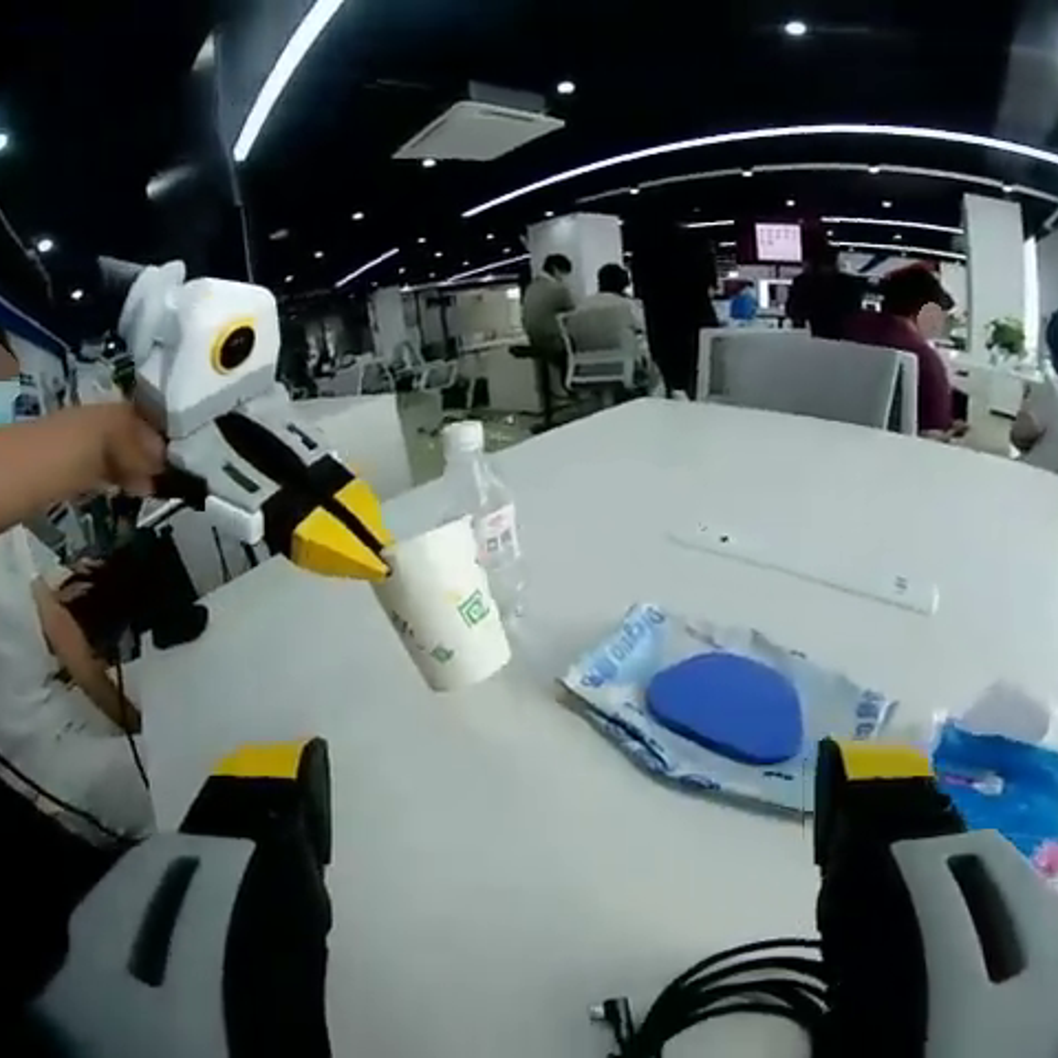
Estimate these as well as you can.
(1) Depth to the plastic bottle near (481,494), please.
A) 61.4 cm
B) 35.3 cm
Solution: B) 35.3 cm
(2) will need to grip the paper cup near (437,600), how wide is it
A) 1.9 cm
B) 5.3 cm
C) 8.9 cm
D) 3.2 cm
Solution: B) 5.3 cm
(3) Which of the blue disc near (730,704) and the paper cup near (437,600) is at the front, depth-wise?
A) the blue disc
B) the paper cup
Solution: B) the paper cup
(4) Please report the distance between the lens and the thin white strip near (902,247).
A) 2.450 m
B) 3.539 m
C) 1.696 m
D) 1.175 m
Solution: B) 3.539 m
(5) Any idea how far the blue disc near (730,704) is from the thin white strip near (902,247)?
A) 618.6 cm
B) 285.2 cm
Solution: A) 618.6 cm
